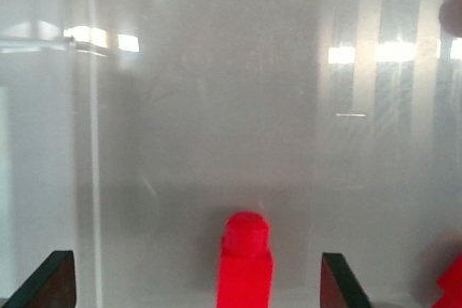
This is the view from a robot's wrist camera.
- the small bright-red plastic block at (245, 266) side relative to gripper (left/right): right
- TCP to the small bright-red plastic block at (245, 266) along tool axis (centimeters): 7.3
